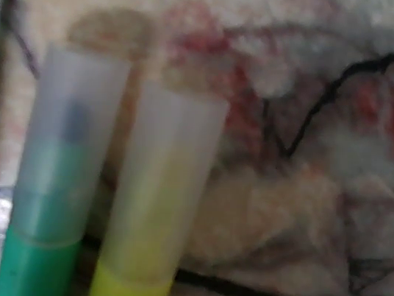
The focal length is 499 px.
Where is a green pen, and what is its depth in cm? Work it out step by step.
Position in the image: (28, 288)
Edge pixels: (13, 197), (88, 214)
Apparent size = sqrt((88 - 13)^2 + (214 - 197)^2) = 77 px
Actual size ≈ 1.5 cm
Distance = focal length * actual size / apparent size = 499 * 1.5 / 77 = 9.7 cm
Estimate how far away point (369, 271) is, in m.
0.09
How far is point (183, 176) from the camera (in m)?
0.09
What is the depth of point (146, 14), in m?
0.09
